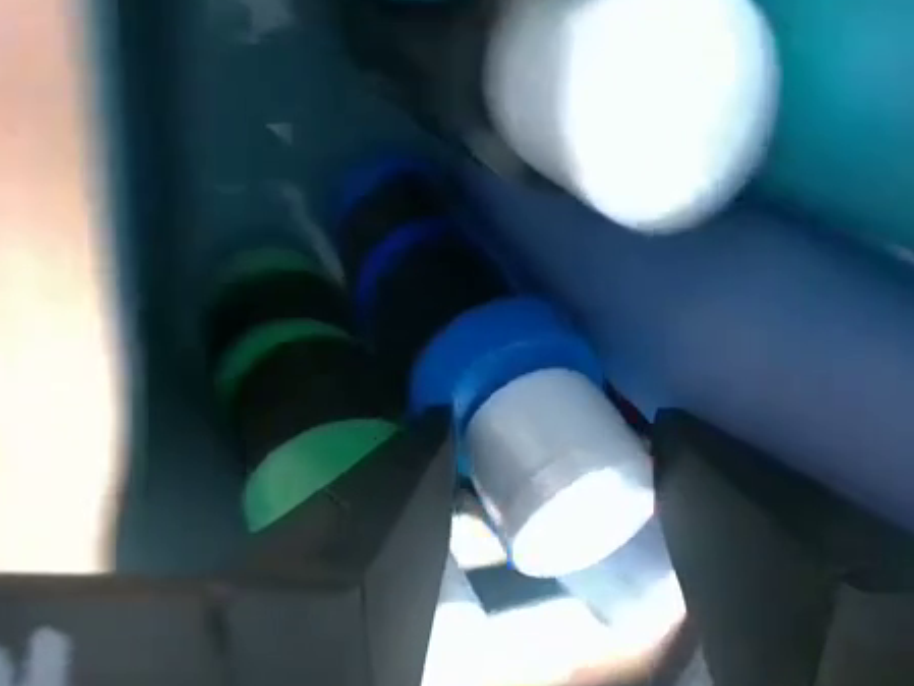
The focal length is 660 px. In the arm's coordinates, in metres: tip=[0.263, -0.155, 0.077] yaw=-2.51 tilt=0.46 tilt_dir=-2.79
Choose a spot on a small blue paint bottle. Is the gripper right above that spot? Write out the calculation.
Small blue paint bottle: at (538, 442)
Where the gripper would land: (565, 466)
Error right in the picture ≈ -0.010 m
Error up in the picture ≈ 0.012 m
Picture right, in the arm's axes = (cos(yaw), sin(yaw)) = (cos(-2.51), sin(-2.51)) = (-0.807, -0.590)
Picture up, in the arm's axes = (-sin(yaw), cos(yaw)) = (0.590, -0.807)
Move = error right × picture right + error up × picture up = -0.010 × (-0.807, -0.590) + 0.012 × (0.590, -0.807) = (0.015, -0.004) m
Goal = tip + move = (0.263, -0.155) + (0.015, -0.004) = (0.278, -0.159) m
Distance to move = √(0.015² + (-0.004)²) = 0.016 m
Lined up (within 0.02 m)? 0.016 < 0.02, so yes
